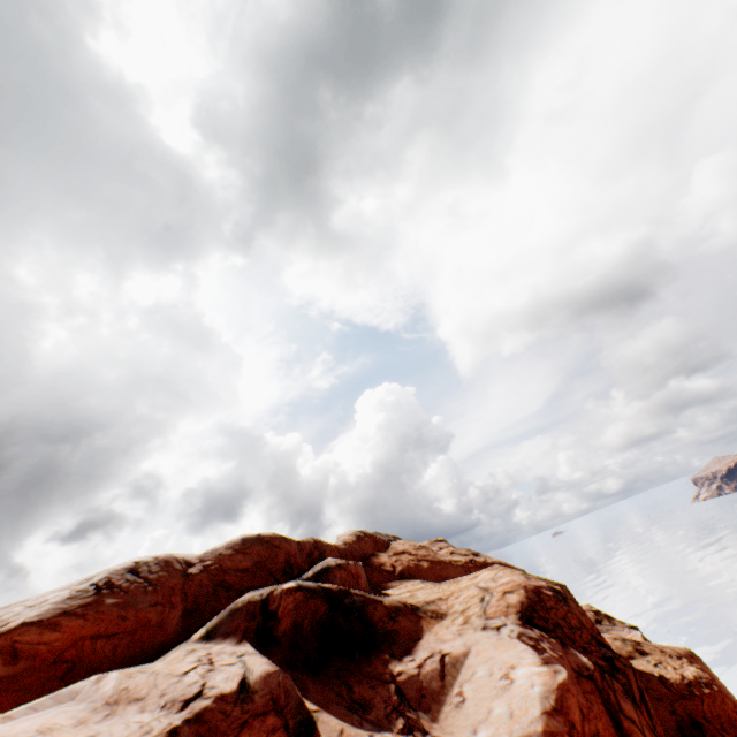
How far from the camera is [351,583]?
2483cm

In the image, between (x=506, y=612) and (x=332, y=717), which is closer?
(x=332, y=717)

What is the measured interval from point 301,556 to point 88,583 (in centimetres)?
1259

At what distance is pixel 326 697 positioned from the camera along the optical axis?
1458 centimetres

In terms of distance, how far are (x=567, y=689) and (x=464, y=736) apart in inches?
159

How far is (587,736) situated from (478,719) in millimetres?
3654

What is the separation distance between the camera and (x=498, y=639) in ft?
55.9

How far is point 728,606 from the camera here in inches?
2699

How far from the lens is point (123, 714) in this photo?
39.5 feet

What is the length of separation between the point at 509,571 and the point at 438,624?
697 centimetres

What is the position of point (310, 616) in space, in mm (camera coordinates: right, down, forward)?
(-2947, 12574, 18672)

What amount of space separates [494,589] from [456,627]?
145 inches

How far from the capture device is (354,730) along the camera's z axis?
40.9ft

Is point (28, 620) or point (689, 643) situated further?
point (689, 643)

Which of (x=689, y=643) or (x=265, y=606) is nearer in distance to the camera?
(x=265, y=606)

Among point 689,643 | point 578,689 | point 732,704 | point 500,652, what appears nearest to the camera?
point 578,689

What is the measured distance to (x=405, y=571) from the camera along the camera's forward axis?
102 ft

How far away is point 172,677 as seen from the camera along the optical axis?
13.8m

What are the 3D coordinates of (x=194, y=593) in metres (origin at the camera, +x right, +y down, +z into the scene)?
(-10.13, 13.07, 21.39)

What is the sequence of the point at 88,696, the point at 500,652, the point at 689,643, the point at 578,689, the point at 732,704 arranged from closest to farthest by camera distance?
the point at 88,696, the point at 578,689, the point at 500,652, the point at 732,704, the point at 689,643

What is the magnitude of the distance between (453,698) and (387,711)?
2.84m

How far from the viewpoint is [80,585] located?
1972 centimetres

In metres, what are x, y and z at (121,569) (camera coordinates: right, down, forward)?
(-14.32, 11.65, 21.36)
